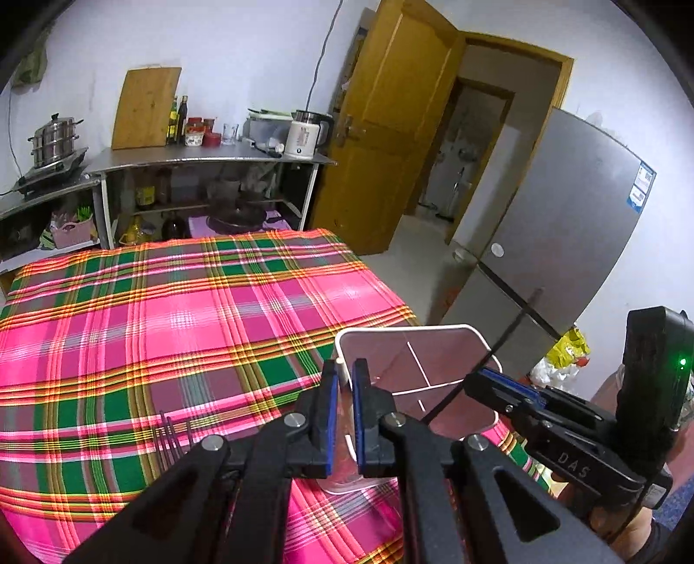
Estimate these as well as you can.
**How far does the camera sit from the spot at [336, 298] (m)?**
0.43

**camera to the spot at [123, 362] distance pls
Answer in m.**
0.23

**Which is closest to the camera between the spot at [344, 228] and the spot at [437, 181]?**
spot at [344, 228]

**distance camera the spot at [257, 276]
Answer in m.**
0.43

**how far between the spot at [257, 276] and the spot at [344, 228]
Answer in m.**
1.38

